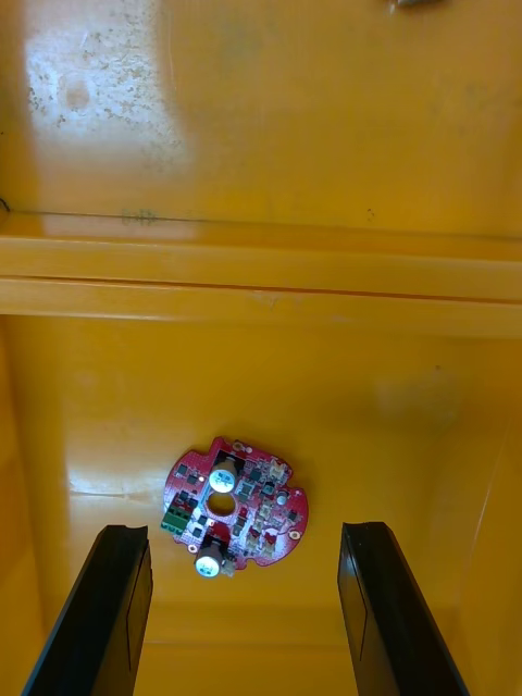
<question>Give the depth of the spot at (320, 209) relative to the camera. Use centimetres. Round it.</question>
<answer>22cm</answer>
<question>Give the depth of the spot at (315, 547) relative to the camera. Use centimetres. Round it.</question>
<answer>29cm</answer>
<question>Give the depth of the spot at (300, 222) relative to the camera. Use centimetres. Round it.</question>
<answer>22cm</answer>
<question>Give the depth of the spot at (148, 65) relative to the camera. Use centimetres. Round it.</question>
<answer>20cm</answer>
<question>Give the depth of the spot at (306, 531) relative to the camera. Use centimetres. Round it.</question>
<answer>29cm</answer>
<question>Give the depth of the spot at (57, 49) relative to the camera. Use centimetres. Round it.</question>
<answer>20cm</answer>
